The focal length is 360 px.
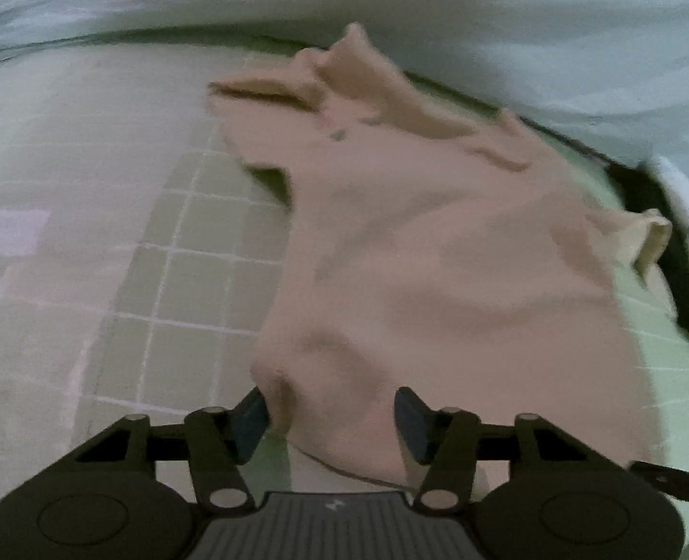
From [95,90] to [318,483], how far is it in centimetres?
39.7

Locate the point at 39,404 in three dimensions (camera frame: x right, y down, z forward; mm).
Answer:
(-152, 57, 122)

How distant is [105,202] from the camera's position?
0.20m

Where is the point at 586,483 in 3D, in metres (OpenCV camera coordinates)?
(0.051, 0.040, 0.053)

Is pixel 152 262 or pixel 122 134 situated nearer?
pixel 152 262

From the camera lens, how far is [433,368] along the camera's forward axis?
17.2cm

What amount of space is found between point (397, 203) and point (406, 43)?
26.9 centimetres

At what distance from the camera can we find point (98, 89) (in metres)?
0.27

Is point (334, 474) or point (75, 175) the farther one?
point (75, 175)

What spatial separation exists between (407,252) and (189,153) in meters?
0.18

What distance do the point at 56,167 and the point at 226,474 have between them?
10.69 inches

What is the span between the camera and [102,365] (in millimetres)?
147

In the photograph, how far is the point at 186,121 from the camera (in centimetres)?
26.9

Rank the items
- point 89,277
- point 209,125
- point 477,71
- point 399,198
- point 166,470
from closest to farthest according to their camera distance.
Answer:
point 166,470
point 89,277
point 399,198
point 209,125
point 477,71

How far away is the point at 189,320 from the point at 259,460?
0.08 metres

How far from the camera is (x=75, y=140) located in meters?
0.22

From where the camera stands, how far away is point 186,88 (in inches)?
11.78

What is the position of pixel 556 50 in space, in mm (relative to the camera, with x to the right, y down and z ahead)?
(263, -294, 323)

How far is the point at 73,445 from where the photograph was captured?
120mm

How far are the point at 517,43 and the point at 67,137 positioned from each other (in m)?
0.48

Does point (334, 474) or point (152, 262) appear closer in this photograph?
point (334, 474)

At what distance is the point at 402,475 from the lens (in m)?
0.14

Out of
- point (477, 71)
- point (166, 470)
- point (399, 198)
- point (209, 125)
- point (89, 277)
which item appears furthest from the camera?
point (477, 71)
